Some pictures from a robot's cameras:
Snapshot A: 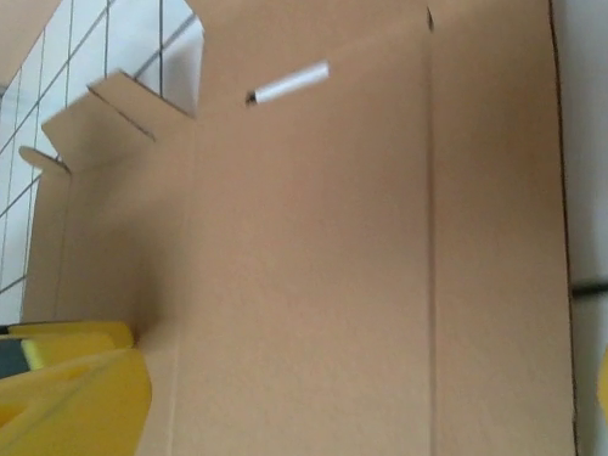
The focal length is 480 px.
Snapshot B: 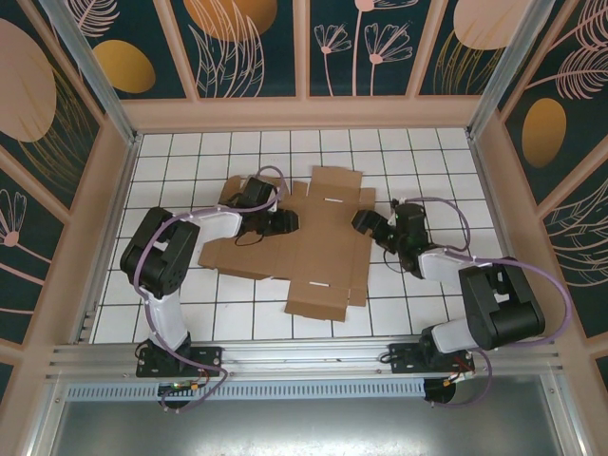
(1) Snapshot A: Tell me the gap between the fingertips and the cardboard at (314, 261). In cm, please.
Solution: 10.1
